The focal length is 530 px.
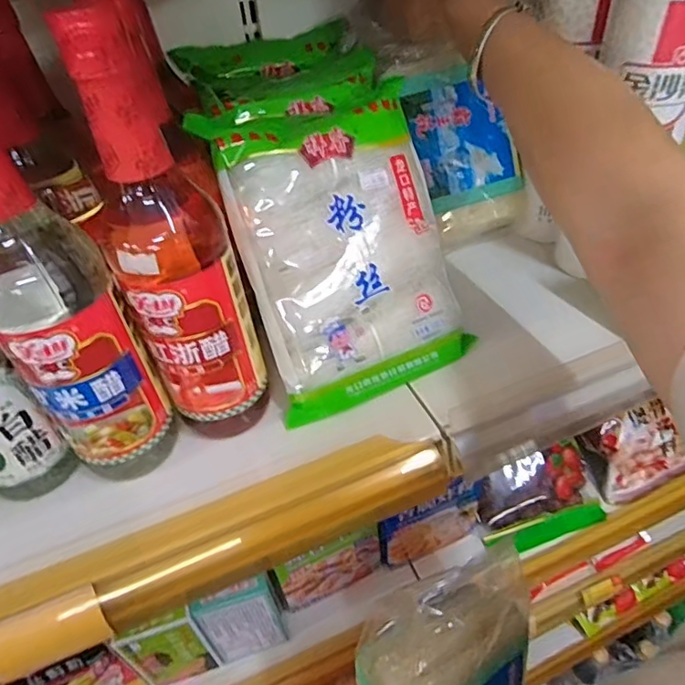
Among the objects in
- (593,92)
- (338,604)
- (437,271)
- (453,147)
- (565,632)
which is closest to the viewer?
(593,92)

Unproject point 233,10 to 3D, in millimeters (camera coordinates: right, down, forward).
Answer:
(-95, -288, 461)

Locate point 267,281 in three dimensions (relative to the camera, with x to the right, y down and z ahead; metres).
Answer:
(-0.049, -0.040, 0.346)

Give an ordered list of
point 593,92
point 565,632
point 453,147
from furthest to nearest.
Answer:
1. point 565,632
2. point 453,147
3. point 593,92

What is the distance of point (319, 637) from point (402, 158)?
0.474 meters

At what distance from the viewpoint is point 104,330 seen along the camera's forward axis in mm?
287

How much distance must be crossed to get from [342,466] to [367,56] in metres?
0.339

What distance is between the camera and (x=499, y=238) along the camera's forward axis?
51.8cm

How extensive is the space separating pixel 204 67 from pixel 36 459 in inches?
13.20

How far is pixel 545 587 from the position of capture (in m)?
0.718

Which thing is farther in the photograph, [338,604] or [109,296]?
[338,604]

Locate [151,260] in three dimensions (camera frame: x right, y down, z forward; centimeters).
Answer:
(-9.6, -4.1, 26.7)

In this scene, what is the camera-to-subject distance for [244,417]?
0.383 meters

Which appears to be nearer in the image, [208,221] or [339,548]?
[208,221]

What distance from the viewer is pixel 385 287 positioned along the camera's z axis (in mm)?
366

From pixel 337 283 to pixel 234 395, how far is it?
0.100 metres

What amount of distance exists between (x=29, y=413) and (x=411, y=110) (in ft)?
1.175

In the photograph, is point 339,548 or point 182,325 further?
point 339,548

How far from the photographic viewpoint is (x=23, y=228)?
9.99 inches

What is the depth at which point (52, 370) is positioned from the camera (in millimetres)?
279

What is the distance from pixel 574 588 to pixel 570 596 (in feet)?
0.041

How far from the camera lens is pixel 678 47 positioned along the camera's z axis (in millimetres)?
335

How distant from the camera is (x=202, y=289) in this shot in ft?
0.964
